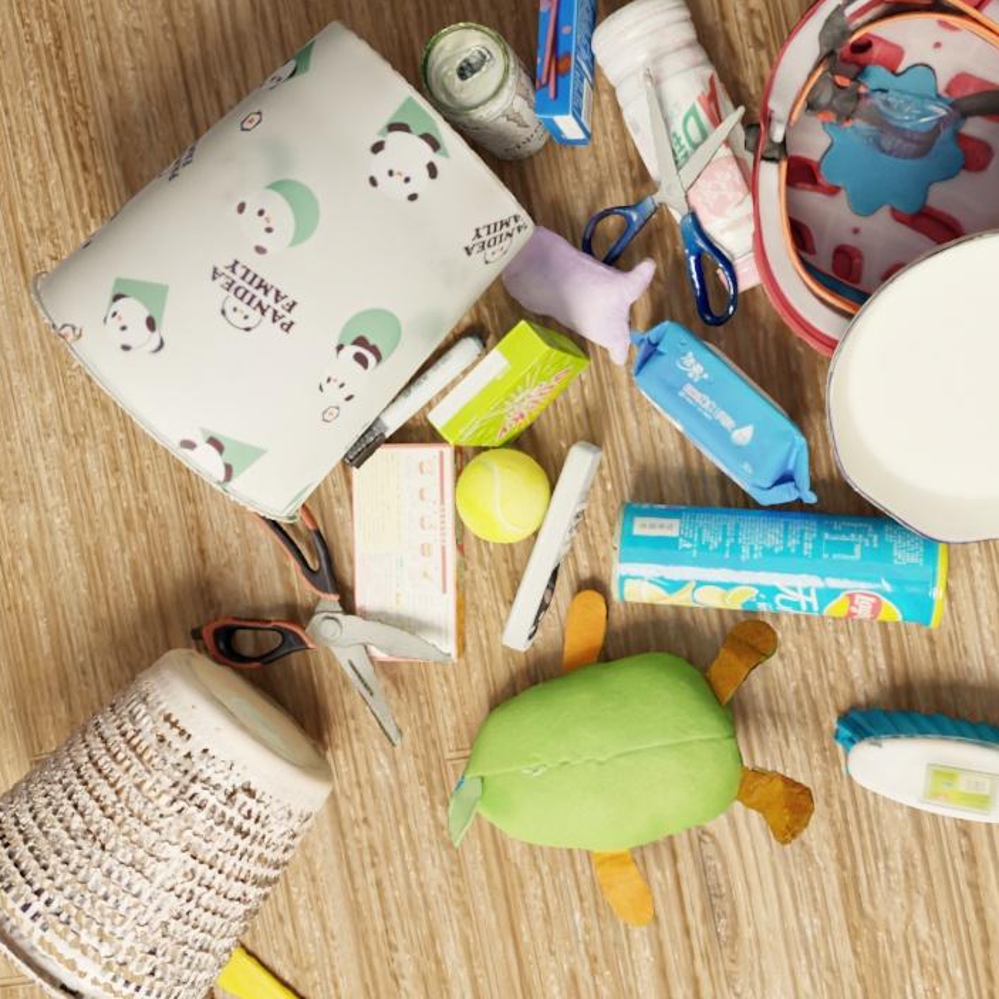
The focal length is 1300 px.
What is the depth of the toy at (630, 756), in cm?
88.2
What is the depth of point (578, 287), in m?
0.87
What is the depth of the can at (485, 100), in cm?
84.5
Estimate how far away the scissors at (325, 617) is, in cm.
94.0
